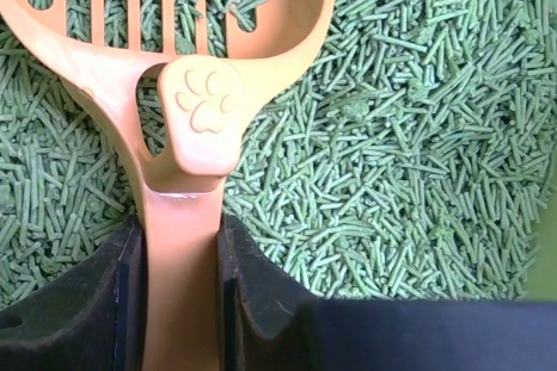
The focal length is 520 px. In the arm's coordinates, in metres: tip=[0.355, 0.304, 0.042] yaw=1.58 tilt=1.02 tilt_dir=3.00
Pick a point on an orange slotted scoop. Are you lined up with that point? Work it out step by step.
Orange slotted scoop: pixel (216, 90)
Where the gripper would land if lowered straight down: (181, 227)
Gap right in the image: about 0.000 m
Gap up in the image: about 0.029 m
Image right, in the arm's axes = (cos(yaw), sin(yaw)) = (cos(1.58), sin(1.58)) = (-0.009, 1.000)
Image up, in the arm's axes = (-sin(yaw), cos(yaw)) = (-1.000, -0.009)
Move = gap right * image right + gap up * image up = 0.000 * (-0.009, 1.000) + 0.029 * (-1.000, -0.009) = (-0.029, 0.000) m
Target = tip + move = (0.355, 0.304) + (-0.029, 0.000) = (0.326, 0.304) m
Length of the move = sqrt((-0.029)^2 + 0.000^2) = 0.029 m
Lined up (within 0.02 m)? 0.029 >= 0.02, so no
